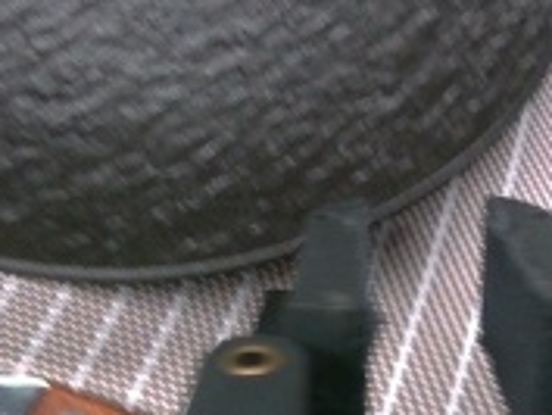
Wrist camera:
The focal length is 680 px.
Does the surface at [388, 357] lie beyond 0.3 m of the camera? no
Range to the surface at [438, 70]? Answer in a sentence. The surface at [438, 70] lies at roughly 16.0 cm from the camera.
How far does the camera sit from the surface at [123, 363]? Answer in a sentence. The surface at [123, 363] has a depth from the camera of 15.0 cm.
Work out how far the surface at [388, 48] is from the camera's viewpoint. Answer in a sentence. The surface at [388, 48] lies at roughly 17.0 cm from the camera.
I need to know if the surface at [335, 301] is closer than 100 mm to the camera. yes
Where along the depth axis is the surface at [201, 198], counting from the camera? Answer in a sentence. From where the picture was taken, the surface at [201, 198] is about 14.8 cm away.
